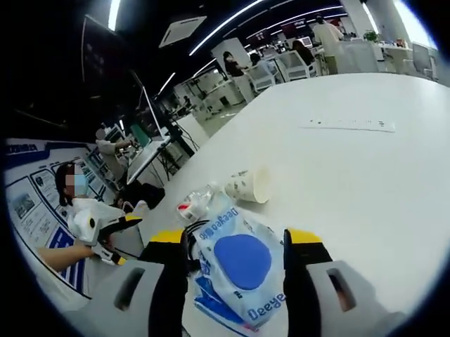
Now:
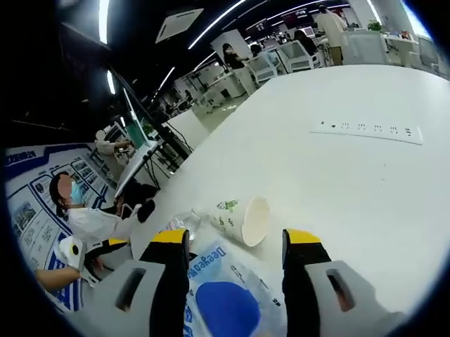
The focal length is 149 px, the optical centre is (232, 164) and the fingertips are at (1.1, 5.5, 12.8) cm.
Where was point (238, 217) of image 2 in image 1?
[249, 179]
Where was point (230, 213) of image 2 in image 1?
[243, 177]
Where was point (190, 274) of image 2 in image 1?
[206, 234]
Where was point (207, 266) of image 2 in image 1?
[223, 224]
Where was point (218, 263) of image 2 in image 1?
[232, 221]
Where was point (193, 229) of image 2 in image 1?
[209, 199]
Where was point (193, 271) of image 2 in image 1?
[210, 230]
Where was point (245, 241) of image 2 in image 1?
[256, 198]
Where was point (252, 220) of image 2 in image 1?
[260, 183]
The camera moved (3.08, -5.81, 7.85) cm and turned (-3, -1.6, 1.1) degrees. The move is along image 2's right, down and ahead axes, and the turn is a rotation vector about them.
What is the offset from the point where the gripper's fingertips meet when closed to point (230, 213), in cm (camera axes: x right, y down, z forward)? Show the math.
Match in image 1: (243, 177)
Lens distortion: small
Without the rotation = (243, 177) rotated by (3, 1.6, -1.1) degrees = (247, 169)
Parallax in y = 169 - 213 = -44 px
Pixels from centre = 169 - 164 = 5 px
Depth = (focal length × move down - pixels from centre × move ahead) / parallax = (149 × (-5.81) - 5 × 7.85) / (-44) = (-865.69 - 39.25) / (-44) = -904.94 / (-44) = 20.6 cm
Right of the camera ≈ -0.3 cm
Down from the camera ≈ 7.0 cm
Offset = (right, down, depth) - fingertips = (-0.3, 7.0, 20.6) - (1.1, 5.5, 12.8) = (-1.4, 1.5, 7.8) cm
Between the fingers? no
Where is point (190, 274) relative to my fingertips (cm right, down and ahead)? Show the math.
Match in image 1: (206, 234)
Lens distortion: too large to triangulate
Depth ≈ 18.2 cm
Right of the camera ≈ -6.7 cm
Down from the camera ≈ 17.8 cm
Offset = (right, down, depth) - fingertips = (-6.7, 17.8, 18.2) - (1.1, 5.5, 12.8) = (-7.8, 12.3, 5.4) cm
Between the fingers? no
